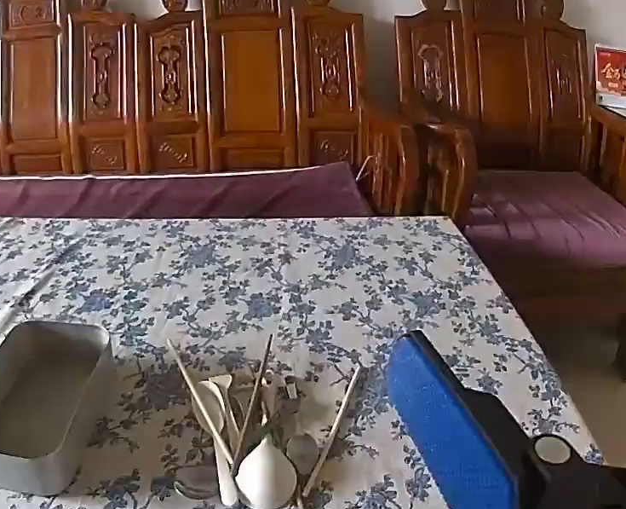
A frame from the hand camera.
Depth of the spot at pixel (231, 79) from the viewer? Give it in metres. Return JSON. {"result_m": 1.50}
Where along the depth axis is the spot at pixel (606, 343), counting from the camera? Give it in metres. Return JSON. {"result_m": 1.23}
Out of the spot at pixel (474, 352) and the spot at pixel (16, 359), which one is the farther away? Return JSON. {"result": "spot at pixel (474, 352)"}
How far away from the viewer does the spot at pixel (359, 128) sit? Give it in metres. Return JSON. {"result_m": 1.56}
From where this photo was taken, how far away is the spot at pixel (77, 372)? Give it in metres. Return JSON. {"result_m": 0.55}
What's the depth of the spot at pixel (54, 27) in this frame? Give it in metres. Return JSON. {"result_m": 1.41}
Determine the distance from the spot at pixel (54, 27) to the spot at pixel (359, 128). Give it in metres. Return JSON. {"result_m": 1.03}
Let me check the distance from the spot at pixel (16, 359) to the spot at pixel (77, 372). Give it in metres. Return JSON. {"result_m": 0.07}
